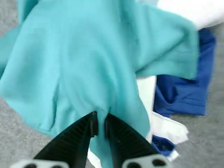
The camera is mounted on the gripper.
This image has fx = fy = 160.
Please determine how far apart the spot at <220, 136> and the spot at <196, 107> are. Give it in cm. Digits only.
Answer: 6.4
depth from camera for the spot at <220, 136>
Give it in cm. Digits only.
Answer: 20.0
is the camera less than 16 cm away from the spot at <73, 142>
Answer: yes
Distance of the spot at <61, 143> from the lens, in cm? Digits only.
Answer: 8.8
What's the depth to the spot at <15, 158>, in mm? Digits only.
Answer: 220
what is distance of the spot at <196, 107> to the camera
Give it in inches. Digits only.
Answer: 7.0
